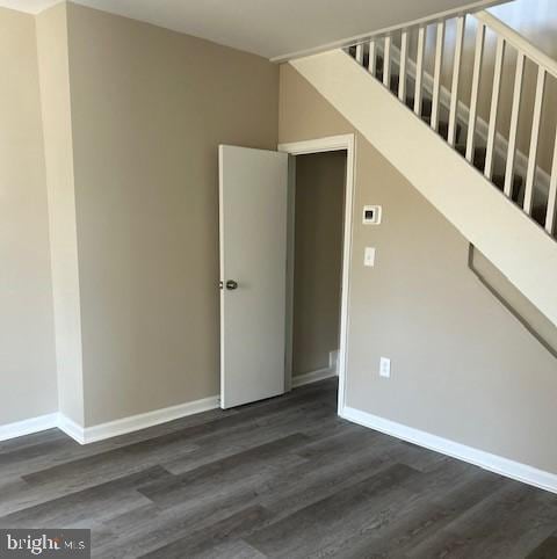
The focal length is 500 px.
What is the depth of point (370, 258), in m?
3.43
